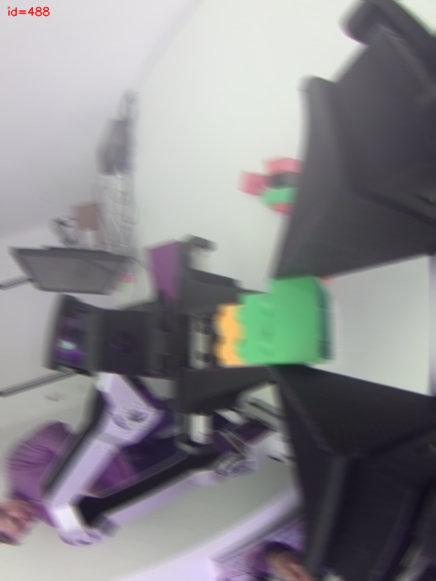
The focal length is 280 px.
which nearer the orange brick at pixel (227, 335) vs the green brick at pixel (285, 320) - The green brick
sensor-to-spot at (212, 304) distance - 164 millimeters
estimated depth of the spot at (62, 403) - 2309 millimeters
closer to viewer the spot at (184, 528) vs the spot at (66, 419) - The spot at (184, 528)
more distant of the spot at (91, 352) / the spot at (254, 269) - The spot at (254, 269)
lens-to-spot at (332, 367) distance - 345 millimeters
